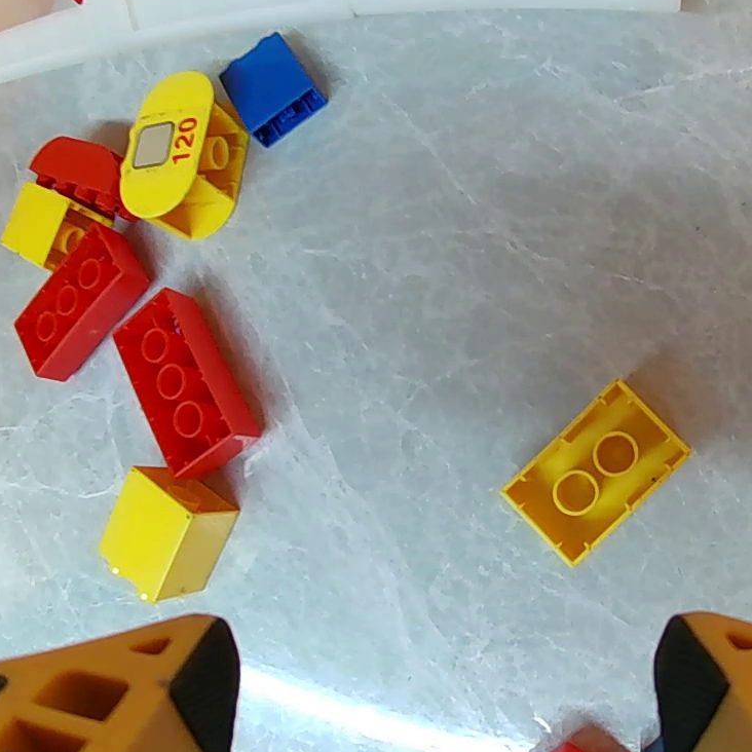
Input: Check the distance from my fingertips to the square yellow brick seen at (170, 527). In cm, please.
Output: 15.2 cm
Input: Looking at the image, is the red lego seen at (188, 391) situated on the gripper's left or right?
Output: left
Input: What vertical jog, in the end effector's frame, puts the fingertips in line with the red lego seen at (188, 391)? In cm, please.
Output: down: 5.3 cm
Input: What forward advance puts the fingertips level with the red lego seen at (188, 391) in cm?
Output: 13.1 cm
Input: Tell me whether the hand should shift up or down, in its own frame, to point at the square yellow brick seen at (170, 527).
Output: down
